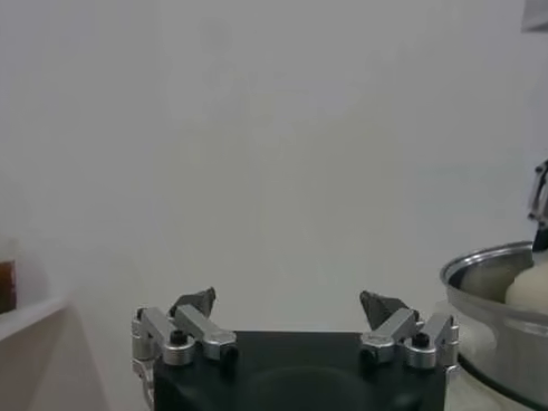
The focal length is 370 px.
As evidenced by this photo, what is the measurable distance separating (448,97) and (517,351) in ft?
1.581

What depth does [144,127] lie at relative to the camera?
66.2 centimetres

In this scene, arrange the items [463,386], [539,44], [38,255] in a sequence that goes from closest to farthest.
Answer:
[463,386] → [539,44] → [38,255]

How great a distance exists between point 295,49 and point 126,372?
66.9 centimetres

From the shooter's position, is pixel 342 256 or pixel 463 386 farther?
pixel 342 256

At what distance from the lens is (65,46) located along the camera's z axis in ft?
2.187

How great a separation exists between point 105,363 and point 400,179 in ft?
2.113

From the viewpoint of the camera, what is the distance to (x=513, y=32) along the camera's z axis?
2.039ft

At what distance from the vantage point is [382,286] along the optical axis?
65.4 centimetres

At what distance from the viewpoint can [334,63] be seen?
0.638 metres

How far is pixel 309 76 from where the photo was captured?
2.102 feet

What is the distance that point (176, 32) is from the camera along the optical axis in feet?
2.140

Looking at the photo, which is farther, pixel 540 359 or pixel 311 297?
pixel 311 297

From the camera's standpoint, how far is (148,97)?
0.660 meters

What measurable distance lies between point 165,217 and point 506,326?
1.796ft

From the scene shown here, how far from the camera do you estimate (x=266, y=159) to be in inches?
25.64

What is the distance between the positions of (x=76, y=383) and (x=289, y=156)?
0.594 meters

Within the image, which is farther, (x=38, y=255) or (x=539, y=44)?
(x=38, y=255)

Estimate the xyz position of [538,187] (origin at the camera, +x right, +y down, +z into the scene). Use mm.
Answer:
(258, -18, 357)

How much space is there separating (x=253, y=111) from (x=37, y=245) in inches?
18.73

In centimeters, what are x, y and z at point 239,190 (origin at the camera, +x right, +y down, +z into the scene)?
(-6.2, -2.6, 65.7)

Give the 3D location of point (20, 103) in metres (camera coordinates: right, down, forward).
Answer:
(-0.467, -0.188, 0.675)

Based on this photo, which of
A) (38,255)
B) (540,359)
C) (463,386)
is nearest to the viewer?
(540,359)
